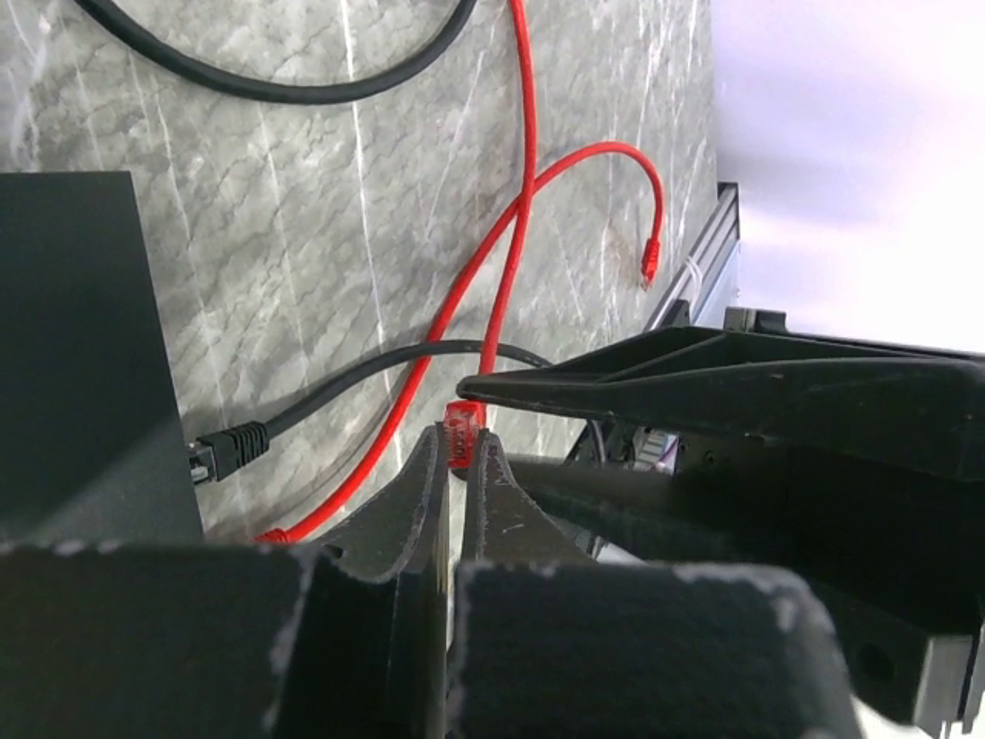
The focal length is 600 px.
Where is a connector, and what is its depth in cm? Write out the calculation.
Position in the image: (220, 453)
Endpoints: (222, 431), (234, 471)
Apparent span = √((234 − 222)² + (471 − 431)²) = 42 px
Actual span ≈ 1.3 cm
Distance from the camera = focal length × actual span / apparent span = 600 × 1.3 / 42 = 18.6 cm
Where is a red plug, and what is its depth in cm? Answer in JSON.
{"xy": [456, 430], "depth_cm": 14.5}
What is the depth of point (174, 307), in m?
0.182
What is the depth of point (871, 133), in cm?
56.0
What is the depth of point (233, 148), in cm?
18.9
